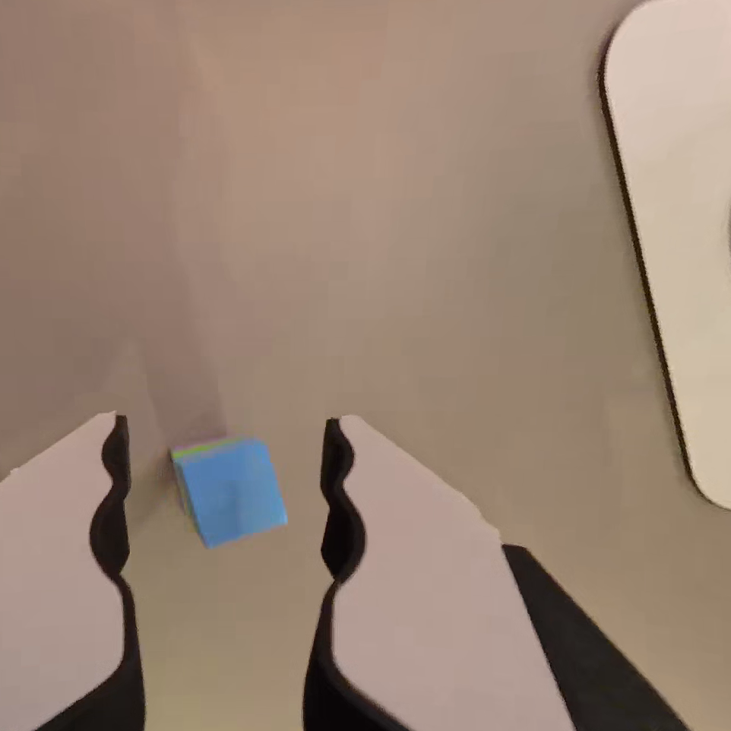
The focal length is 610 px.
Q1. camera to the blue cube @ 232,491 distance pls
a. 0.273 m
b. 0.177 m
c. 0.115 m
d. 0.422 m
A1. b

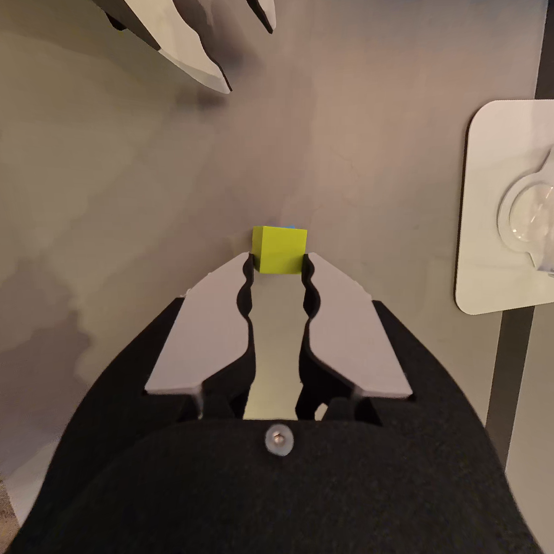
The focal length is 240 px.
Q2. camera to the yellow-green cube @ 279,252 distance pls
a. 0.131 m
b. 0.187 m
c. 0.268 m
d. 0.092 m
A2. a

